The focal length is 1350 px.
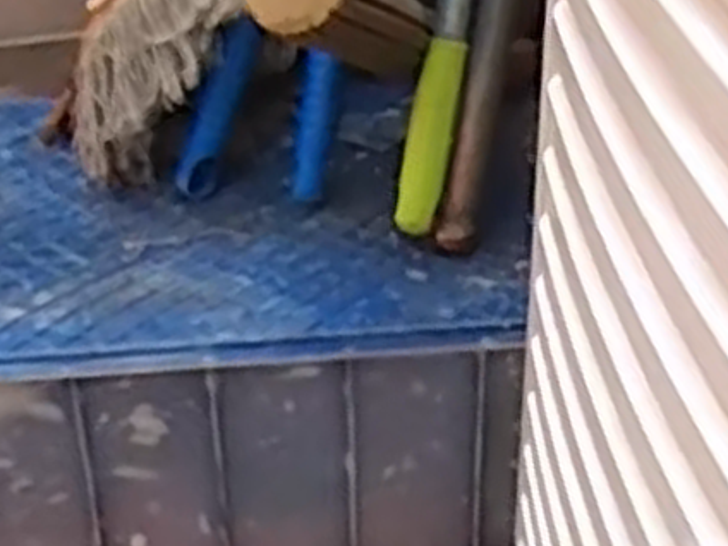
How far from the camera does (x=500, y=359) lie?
2.592 feet

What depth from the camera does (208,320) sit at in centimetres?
79.0

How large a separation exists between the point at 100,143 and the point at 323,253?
166 millimetres

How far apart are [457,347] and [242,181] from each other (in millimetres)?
246

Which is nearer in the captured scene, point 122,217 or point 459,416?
point 459,416

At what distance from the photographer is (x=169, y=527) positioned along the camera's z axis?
0.847 m

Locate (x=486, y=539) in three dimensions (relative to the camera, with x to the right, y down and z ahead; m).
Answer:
(0.079, 0.171, 0.867)

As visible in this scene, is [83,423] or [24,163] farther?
[24,163]

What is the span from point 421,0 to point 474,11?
3.4 cm

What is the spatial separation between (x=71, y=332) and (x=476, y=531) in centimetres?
28.8

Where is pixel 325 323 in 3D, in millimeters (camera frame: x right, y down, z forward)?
(-23, 30, 784)

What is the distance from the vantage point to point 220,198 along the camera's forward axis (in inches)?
36.51

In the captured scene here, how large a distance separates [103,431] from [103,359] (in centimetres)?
5.5

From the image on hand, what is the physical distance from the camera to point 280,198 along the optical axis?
92.9 cm

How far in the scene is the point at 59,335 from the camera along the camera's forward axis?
0.783 meters

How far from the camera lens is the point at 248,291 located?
825mm

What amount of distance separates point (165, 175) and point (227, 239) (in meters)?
0.082

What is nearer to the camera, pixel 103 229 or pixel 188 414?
pixel 188 414

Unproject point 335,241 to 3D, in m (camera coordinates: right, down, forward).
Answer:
(-0.019, -0.021, 0.877)

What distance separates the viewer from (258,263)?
857 millimetres

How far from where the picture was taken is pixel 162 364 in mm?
766
